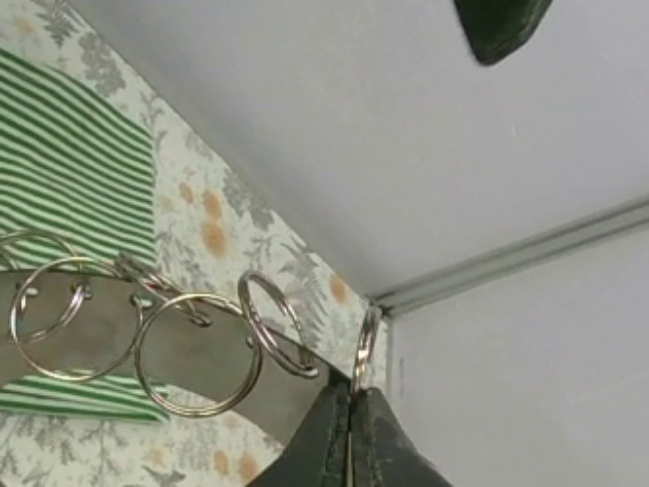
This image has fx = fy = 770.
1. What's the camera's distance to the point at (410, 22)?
Around 0.807 m.
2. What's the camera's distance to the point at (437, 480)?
Around 0.094 m.
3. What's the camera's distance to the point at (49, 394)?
Around 0.539 m.
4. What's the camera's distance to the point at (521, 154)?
Around 0.922 m.
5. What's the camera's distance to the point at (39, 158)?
Around 0.613 m.
